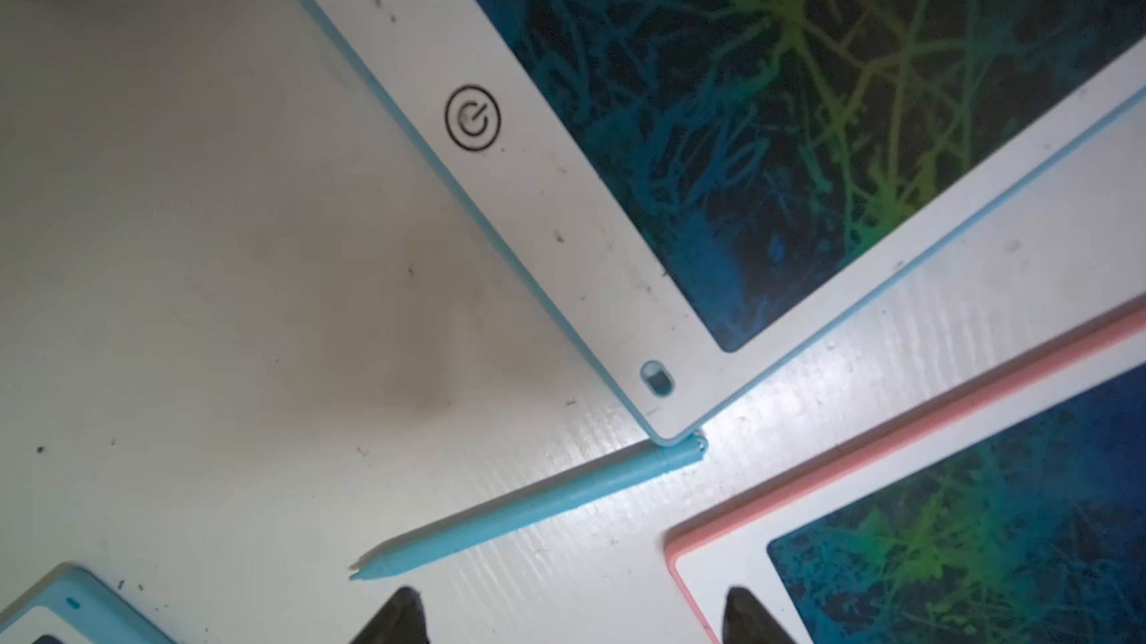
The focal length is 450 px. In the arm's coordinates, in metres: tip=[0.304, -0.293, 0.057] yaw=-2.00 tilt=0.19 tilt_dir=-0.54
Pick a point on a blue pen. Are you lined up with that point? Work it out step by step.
Blue pen: pixel (654, 462)
Going straight down, the gripper lands at: (570, 496)
Gap right in the picture: about 0.025 m
Gap up in the picture: about 0.010 m
Picture right, in the arm's axes = (cos(yaw), sin(yaw)) = (cos(-2.00), sin(-2.00)) = (-0.416, -0.909)
Picture up, in the arm's axes = (-sin(yaw), cos(yaw)) = (0.909, -0.416)
Move = gap right * picture right + gap up * picture up = 0.025 * (-0.416, -0.909) + 0.010 * (0.909, -0.416) = (-0.001, -0.027) m
Goal = tip + move = (0.304, -0.293) + (-0.001, -0.027) = (0.303, -0.320) m
Distance to move = sqrt((-0.001)^2 + (-0.027)^2) = 0.027 m
Lined up (within 0.02 m)? 0.027 >= 0.02, so no
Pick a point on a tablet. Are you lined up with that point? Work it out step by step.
Tablet: pixel (712, 139)
Going straight down, the gripper lands at: (570, 496)
Gap right in the picture: about 0.034 m
Gap up in the picture: about 0.091 m
Picture right, in the arm's axes = (cos(yaw), sin(yaw)) = (cos(-2.00), sin(-2.00)) = (-0.416, -0.909)
Picture up, in the arm's axes = (-sin(yaw), cos(yaw)) = (0.909, -0.416)
Move = gap right * picture right + gap up * picture up = 0.034 * (-0.416, -0.909) + 0.091 * (0.909, -0.416) = (0.069, -0.069) m
Goal = tip + move = (0.304, -0.293) + (0.069, -0.069) = (0.373, -0.362) m
Distance to move = sqrt(0.069^2 + (-0.069)^2) = 0.098 m
Lined up (within 0.02 m)? 0.098 >= 0.02, so no
